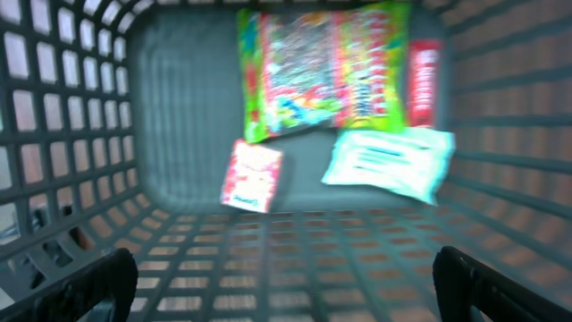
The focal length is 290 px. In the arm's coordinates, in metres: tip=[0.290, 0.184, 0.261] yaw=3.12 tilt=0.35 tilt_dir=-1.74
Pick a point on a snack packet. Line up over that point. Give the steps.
Snack packet: at (251, 180)
Spot straight below the gripper: (275, 171)
Gap right in the image ≈ -0.025 m
Gap up in the image ≈ -0.010 m
Image right, in the arm's axes = (cos(yaw), sin(yaw)) = (cos(3.12), sin(3.12)) = (-1.000, 0.022)
Image up, in the arm's axes = (-sin(yaw), cos(yaw)) = (-0.022, -1.000)
Move = gap right × image right + gap up × image up = -0.025 × (-1.000, 0.022) + (-0.010) × (-0.022, -1.000) = (0.025, 0.009) m
New position = tip + move = (0.290, 0.184) + (0.025, 0.009) = (0.315, 0.193) m
Distance to move = √(0.025² + 0.009²) = 0.027 m
Lined up before the move (within 0.02 m)? 0.027 ≥ 0.02, so no
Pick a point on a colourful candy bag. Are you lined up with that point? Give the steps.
Colourful candy bag: at (320, 57)
Spot straight below the gripper: (275, 171)
Gap right in the image ≈ 0.046 m
Gap up in the image ≈ 0.119 m
Image right, in the arm's axes = (cos(yaw), sin(yaw)) = (cos(3.12), sin(3.12)) = (-1.000, 0.022)
Image up, in the arm's axes = (-sin(yaw), cos(yaw)) = (-0.022, -1.000)
Move = gap right × image right + gap up × image up = 0.046 × (-1.000, 0.022) + 0.119 × (-0.022, -1.000) = (-0.049, -0.118) m
New position = tip + move = (0.290, 0.184) + (-0.049, -0.118) = (0.241, 0.066) m
Distance to move = √((-0.049)² + (-0.118)²) = 0.128 m
Lined up (within 0.02 m)? 0.128 ≥ 0.02, so no
